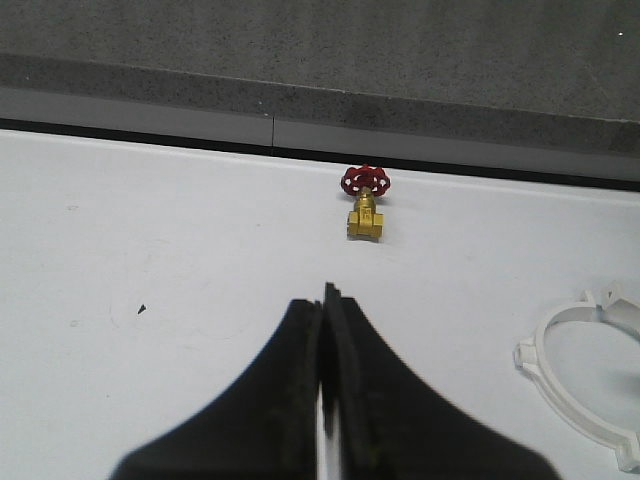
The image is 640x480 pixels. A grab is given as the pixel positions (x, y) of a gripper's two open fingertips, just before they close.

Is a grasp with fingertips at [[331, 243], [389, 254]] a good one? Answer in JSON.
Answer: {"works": false, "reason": "misses"}

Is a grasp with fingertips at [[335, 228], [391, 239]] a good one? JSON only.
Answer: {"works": true}

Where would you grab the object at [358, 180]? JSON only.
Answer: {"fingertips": [[339, 210], [387, 220]]}

